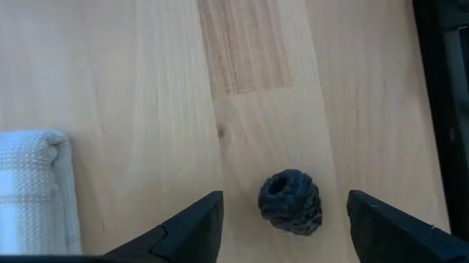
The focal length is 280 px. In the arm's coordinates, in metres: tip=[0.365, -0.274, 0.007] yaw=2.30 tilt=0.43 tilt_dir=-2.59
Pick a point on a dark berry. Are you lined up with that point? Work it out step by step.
Dark berry: pixel (291, 202)
Going straight down, the gripper lands at: (278, 204)
Offset right in the image ≈ 0.003 m
Offset up in the image ≈ 0.002 m
Image right, in the arm's axes = (cos(yaw), sin(yaw)) = (cos(2.30), sin(2.30)) = (-0.666, 0.746)
Image up, in the arm's axes = (-sin(yaw), cos(yaw)) = (-0.746, -0.666)
Move = offset right × image right + offset up × image up = 0.003 × (-0.666, 0.746) + 0.002 × (-0.746, -0.666) = (-0.003, 0.001) m
New position = tip + move = (0.365, -0.274) + (-0.003, 0.001) = (0.362, -0.273) m
Length of the move = √((-0.003)² + 0.001²) = 0.003 m
Lined up (within 0.02 m)? 0.003 < 0.02, so yes
